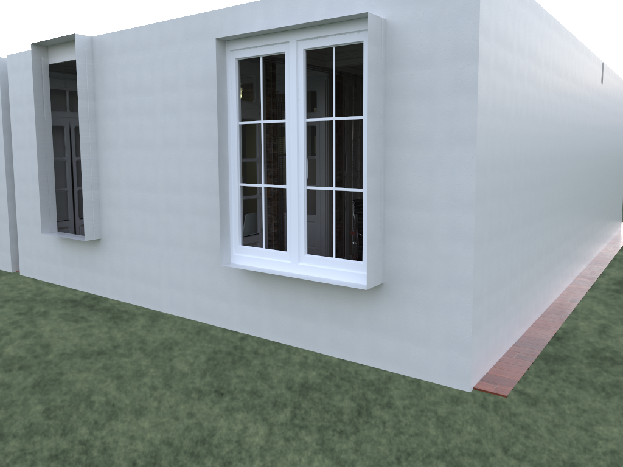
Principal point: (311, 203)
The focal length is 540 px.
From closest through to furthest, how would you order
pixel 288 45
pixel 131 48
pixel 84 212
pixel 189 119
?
1. pixel 288 45
2. pixel 189 119
3. pixel 131 48
4. pixel 84 212

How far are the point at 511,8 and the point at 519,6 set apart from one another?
0.74 feet

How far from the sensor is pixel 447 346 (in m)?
3.91

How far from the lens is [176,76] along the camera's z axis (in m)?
5.34

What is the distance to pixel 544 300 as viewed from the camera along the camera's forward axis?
5.64m

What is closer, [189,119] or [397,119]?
[397,119]

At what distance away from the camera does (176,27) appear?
17.3ft

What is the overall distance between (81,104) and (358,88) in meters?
5.89

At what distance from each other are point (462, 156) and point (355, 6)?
142 cm

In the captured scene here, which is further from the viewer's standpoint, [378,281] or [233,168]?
[233,168]

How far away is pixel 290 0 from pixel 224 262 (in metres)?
2.33

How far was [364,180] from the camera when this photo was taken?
4055mm

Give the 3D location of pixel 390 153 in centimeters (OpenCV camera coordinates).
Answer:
(59, -37, 404)

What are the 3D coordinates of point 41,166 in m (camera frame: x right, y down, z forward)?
(-3.34, -0.45, 6.67)

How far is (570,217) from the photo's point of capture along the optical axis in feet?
21.7

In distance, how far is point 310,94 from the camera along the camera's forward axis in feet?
26.0

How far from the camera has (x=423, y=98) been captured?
3.86 meters

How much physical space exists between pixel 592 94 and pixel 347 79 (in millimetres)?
3368

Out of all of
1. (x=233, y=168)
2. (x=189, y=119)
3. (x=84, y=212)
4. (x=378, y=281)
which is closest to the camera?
(x=378, y=281)

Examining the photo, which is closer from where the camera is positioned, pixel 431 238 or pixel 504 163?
pixel 431 238

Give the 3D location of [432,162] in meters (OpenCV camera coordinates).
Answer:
(0.87, -0.29, 3.86)

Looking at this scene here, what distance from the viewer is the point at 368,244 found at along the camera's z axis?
3.95 m

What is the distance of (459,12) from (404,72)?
0.54 meters
